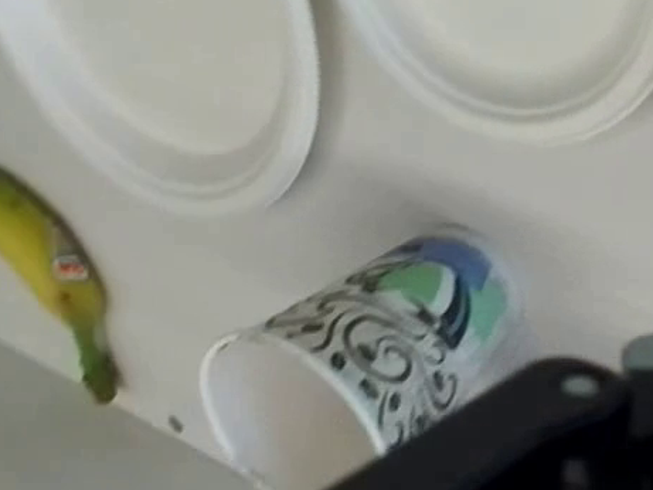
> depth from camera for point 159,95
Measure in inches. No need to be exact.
approximately 21 in
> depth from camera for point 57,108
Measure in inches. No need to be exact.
approximately 22 in
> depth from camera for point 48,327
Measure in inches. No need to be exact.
approximately 29 in
